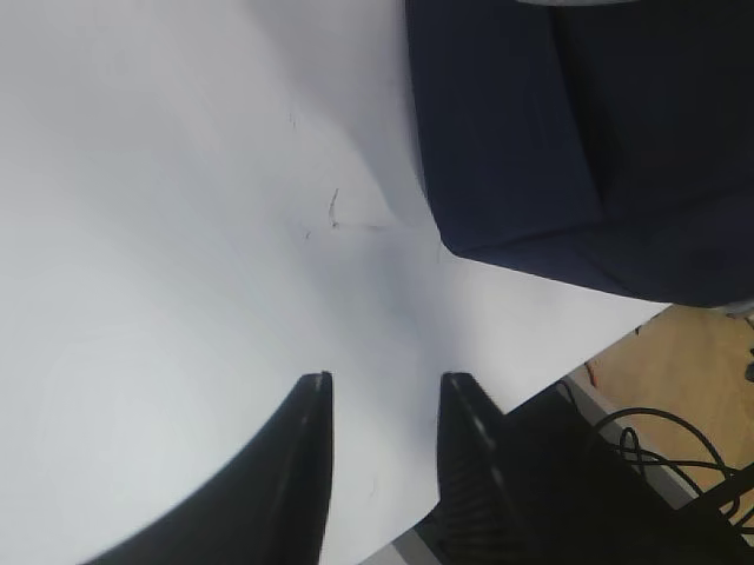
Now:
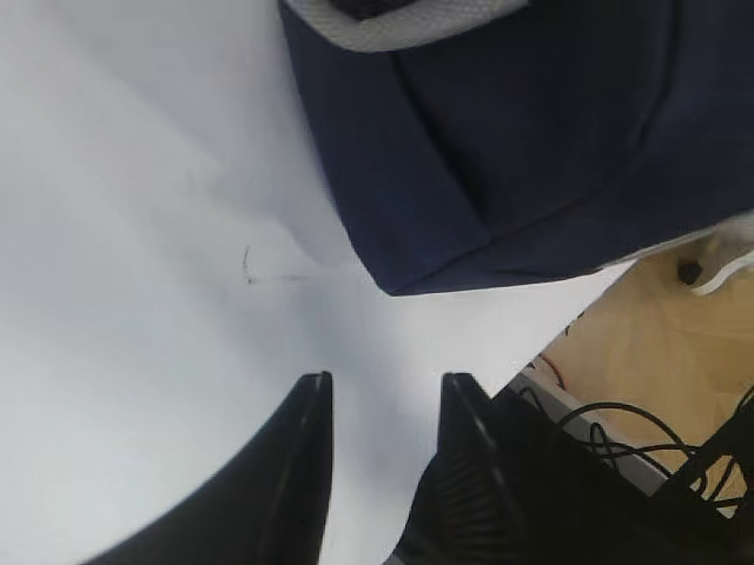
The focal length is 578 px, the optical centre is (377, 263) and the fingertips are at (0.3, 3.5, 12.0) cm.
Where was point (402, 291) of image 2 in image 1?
[468, 253]
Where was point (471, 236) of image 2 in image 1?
[581, 212]
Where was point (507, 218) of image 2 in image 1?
[628, 202]
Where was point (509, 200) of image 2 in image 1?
[635, 183]
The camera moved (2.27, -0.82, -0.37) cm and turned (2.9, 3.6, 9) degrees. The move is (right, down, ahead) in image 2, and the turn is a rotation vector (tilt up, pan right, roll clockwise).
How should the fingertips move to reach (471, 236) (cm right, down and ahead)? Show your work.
Match in image 1: (581, 212)
Lens distortion: small
With the camera's turn undone = (581, 212) rotated by (-2.9, -3.6, -9) degrees = (532, 214)
Disparity in x = 532 - 471 = 61 px
Pixels from centre = 532 - 377 = 155 px
Depth = (focal length * move right - pixels from centre * move ahead) / disparity = (578 * 2.27 - 155 * (-0.37)) / 61 = (1312.06 - (-57.35)) / 61 = 1369.41 / 61 = 22.4 cm
Right of the camera = (x - centre x) * depth / focal length = (471 - 377) * 22.4 / 578 = 3.6 cm
Down from the camera = (y - centre y) * depth / focal length = (236 - 263) * 22.4 / 578 = -1.0 cm
Offset = (right, down, depth) - fingertips = (3.6, -1.0, 22.4) - (0.3, 3.5, 12.0) = (3.3, -4.5, 10.4) cm
Is that point where the fingertips would close? no
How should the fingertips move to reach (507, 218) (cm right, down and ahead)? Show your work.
Match in image 1: (628, 202)
Lens distortion: small
With the camera's turn undone = (628, 202) rotated by (-2.9, -3.6, -9) degrees = (575, 198)
Disparity in x = 575 - 507 = 68 px
Pixels from centre = 575 - 377 = 198 px
Depth = (focal length * move right - pixels from centre * move ahead) / disparity = (578 * 2.27 - 198 * (-0.37)) / 68 = (1312.06 - (-73.26)) / 68 = 1385.32 / 68 = 20.4 cm
Right of the camera = (x - centre x) * depth / focal length = (507 - 377) * 20.4 / 578 = 4.6 cm
Down from the camera = (y - centre y) * depth / focal length = (218 - 263) * 20.4 / 578 = -1.6 cm
Offset = (right, down, depth) - fingertips = (4.6, -1.6, 20.4) - (0.3, 3.5, 12.0) = (4.3, -5.1, 8.4) cm
Is that point where the fingertips would close? no
